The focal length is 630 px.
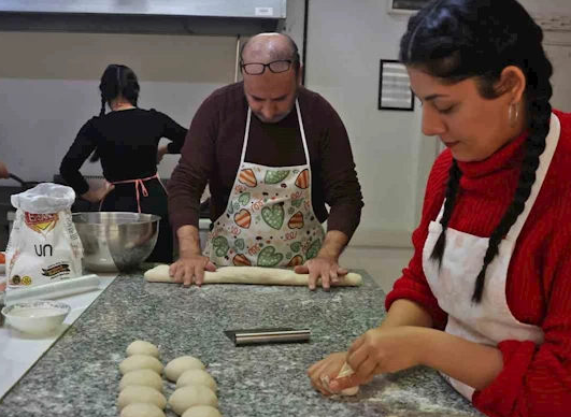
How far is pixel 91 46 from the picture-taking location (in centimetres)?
360

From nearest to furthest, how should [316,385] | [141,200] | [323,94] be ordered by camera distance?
1. [316,385]
2. [141,200]
3. [323,94]

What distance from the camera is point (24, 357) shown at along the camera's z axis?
1000 millimetres

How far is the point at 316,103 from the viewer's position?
1.90 metres

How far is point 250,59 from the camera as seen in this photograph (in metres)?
1.73

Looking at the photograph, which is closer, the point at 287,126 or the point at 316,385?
the point at 316,385

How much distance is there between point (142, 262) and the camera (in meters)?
1.67

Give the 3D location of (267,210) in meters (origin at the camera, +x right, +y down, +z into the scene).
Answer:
(-0.05, 0.00, 1.85)

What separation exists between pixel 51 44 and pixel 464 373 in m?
3.35

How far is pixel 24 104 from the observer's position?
3605 mm

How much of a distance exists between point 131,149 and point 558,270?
207 centimetres

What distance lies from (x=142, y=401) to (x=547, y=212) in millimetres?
594

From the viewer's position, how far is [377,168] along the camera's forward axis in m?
3.84

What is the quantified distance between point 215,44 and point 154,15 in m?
0.77

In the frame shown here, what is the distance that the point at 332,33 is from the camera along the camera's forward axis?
3698mm

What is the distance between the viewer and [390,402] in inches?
35.3

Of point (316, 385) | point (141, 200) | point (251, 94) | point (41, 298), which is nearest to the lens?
point (316, 385)

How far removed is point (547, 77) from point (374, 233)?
3.01 metres

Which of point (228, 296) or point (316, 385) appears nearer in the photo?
point (316, 385)

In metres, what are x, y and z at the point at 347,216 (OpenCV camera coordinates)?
(0.18, 0.02, 1.81)

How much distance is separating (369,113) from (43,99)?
1.91m

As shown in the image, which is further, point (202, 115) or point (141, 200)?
point (141, 200)

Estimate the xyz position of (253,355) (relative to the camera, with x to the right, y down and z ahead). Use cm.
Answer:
(-5, 25, 106)
